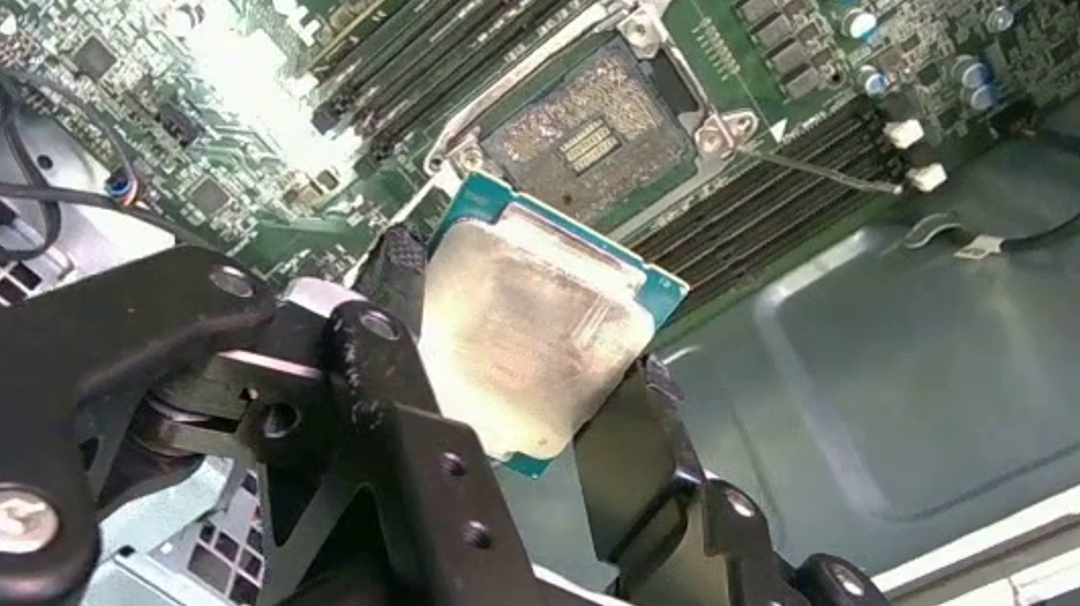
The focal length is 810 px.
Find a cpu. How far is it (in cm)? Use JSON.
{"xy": [533, 336], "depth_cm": 14.4}
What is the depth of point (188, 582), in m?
0.309
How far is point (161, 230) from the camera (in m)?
0.322
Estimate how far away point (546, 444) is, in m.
0.159
